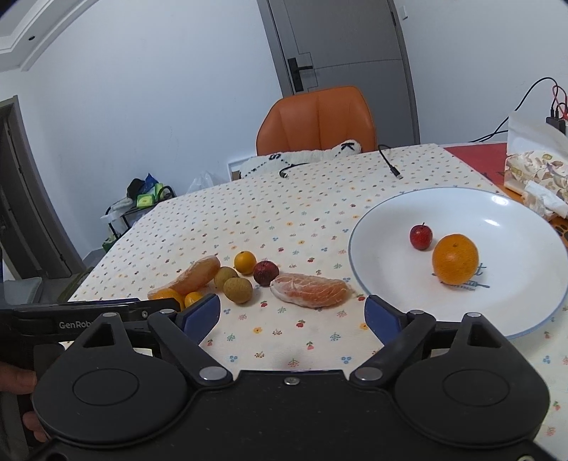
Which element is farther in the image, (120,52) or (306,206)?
(120,52)

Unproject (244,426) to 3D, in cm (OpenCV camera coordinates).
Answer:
(-0.9, 3.7, 4.1)

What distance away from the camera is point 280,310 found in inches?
9.02

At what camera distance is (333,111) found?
891mm

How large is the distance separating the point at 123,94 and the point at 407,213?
2.14m

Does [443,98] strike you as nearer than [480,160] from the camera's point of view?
No

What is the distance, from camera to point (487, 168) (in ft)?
1.23

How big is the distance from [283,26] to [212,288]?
1717 millimetres

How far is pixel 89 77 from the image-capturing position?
1.38 m

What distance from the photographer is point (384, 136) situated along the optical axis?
65.72 inches

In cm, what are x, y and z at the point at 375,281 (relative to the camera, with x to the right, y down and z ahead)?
(6.5, 3.7, 19.8)

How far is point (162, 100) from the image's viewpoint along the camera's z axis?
1557 mm

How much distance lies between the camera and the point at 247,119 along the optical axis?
165.0 centimetres

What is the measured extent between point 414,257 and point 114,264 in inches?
18.34

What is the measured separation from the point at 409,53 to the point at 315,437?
1.91 m

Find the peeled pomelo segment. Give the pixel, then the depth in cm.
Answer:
[310, 289], 21.9 cm

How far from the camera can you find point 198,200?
1.847 feet

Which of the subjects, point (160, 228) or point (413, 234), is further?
point (160, 228)
